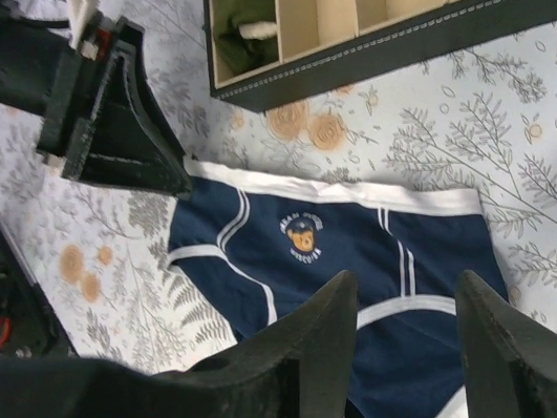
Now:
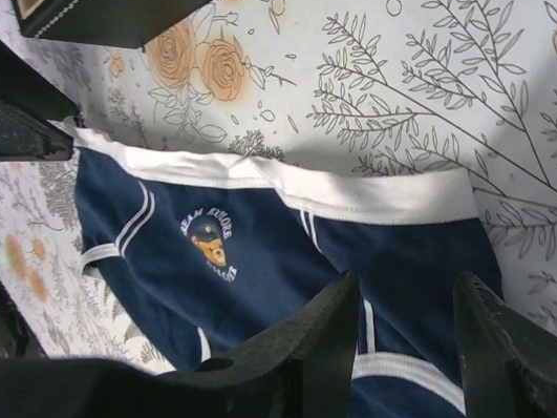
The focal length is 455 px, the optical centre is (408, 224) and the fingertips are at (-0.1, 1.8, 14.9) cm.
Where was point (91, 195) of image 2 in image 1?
[194, 208]
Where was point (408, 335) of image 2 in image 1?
[442, 275]
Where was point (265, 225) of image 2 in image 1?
[347, 222]
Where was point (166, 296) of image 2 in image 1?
[257, 272]
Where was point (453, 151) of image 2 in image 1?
[471, 182]
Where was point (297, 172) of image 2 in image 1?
[378, 186]
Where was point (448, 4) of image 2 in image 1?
[474, 110]
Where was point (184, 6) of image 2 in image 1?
[304, 93]
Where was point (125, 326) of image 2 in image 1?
[186, 313]
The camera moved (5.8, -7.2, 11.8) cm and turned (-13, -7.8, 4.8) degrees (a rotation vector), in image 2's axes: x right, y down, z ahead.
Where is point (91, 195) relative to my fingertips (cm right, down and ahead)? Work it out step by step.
Same point in image 1: (194, 208)
Lens distortion: small
With the camera's turn undone = (194, 208) rotated by (13, 7.8, -4.8) degrees = (256, 121)
Parallax in x = 256 - 91 = 165 px
Pixels from centre = 256 - 408 = -152 px
Depth = (focal length * move right - pixels from centre * move ahead) / parallax = (455 * 5.8 - (-152) * 11.8) / 165 = (2639 - (-1793.6)) / 165 = 4432.6 / 165 = 26.9 cm
Right of the camera: about -19.0 cm
Down from the camera: about -1.7 cm
From the fingertips = (right, down, depth) - fingertips = (-19.0, -1.7, 26.9) - (-0.1, 1.8, 14.9) = (-18.9, -3.5, 12.0) cm
Between the fingers? no
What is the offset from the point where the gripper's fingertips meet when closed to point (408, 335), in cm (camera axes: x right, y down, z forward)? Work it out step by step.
Same point in image 1: (442, 275)
Lens distortion: small
With the camera's turn undone = (442, 275) rotated by (13, 7.8, -4.8) degrees = (505, 166)
Parallax in y = 166 - 335 = -169 px
Pixels from centre = 166 - 224 = -58 px
Depth = (focal length * move down - pixels from centre * move ahead) / parallax = (455 * (-7.2) - (-58) * 11.8) / (-169) = (-3276 - (-684.4)) / (-169) = -2591.6 / (-169) = 15.3 cm
Right of the camera = (x - centre x) * depth / focal length = (408 - 408) * 15.3 / 455 = 0.0 cm
Down from the camera = (y - centre y) * depth / focal length = (335 - 224) * 15.3 / 455 = 3.7 cm
From the fingertips = (right, down, depth) - fingertips = (0.0, 3.7, 15.3) - (-0.1, 1.8, 14.9) = (0.1, 1.9, 0.4) cm
Between the fingers? maybe
